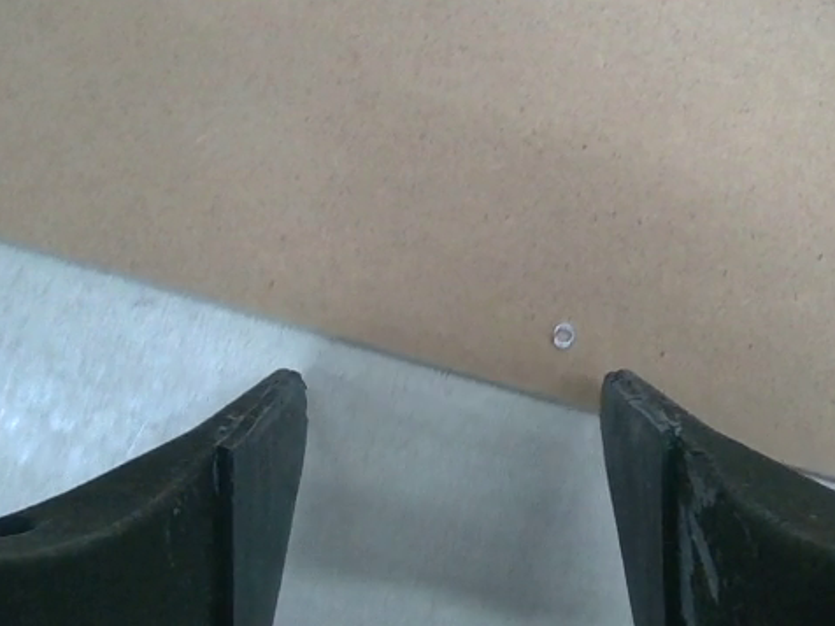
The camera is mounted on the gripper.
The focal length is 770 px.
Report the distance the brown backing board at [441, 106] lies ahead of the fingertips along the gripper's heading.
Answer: roughly 4.4 cm
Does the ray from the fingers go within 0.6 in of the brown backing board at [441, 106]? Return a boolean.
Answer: false
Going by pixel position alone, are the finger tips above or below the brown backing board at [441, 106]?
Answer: below
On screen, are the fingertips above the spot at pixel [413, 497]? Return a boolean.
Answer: true
